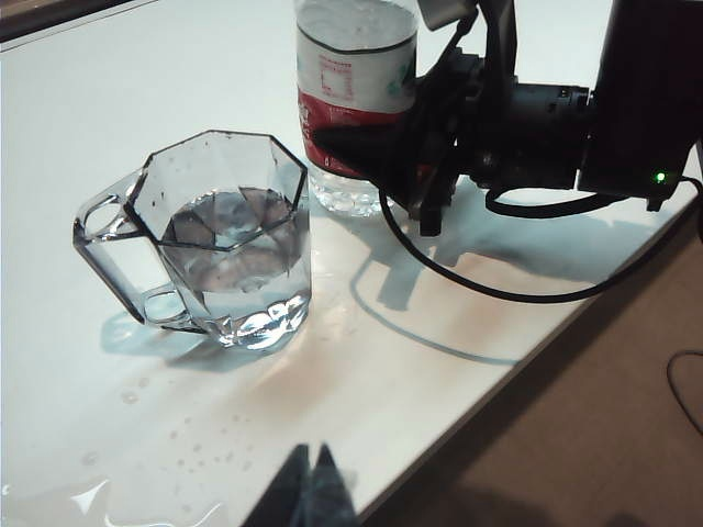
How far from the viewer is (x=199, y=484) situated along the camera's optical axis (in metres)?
0.245

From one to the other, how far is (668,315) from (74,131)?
128.3 centimetres

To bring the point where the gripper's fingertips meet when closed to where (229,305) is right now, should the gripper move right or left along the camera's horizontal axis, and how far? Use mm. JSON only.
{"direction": "left", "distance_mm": 57}

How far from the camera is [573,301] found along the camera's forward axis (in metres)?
0.312

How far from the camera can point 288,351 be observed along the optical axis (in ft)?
0.954

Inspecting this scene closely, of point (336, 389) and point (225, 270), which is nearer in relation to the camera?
point (225, 270)

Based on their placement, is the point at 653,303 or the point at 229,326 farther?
the point at 653,303

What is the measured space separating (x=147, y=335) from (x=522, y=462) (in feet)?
2.948

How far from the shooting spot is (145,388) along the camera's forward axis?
0.277 m

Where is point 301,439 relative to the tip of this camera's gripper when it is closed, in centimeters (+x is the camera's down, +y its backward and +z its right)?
(5.3, -16.4, -2.1)

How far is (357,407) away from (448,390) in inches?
2.02

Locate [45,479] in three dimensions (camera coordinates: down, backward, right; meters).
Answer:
(0.106, -0.246, -0.155)

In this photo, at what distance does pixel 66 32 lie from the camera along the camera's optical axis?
52.8 cm

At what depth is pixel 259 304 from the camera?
259 millimetres

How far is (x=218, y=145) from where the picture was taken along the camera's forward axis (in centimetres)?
25.4

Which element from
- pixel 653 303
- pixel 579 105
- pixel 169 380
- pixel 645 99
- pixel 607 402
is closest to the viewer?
pixel 645 99

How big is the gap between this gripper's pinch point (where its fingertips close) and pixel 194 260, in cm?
14.5

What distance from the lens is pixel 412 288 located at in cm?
31.9

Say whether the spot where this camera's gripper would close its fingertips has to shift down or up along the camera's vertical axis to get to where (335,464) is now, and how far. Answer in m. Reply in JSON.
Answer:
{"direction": "down", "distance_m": 0.063}

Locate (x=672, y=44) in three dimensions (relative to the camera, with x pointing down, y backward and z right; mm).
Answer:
(-92, -209, 130)

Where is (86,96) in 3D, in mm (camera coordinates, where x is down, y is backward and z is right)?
(-153, -455, -249)

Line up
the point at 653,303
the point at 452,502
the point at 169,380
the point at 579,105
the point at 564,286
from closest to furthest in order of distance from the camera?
the point at 579,105
the point at 169,380
the point at 564,286
the point at 452,502
the point at 653,303

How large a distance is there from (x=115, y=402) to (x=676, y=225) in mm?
388

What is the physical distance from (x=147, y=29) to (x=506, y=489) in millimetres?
951

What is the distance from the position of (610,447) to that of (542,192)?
851 mm

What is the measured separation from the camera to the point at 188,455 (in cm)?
25.4

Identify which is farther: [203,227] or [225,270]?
[203,227]
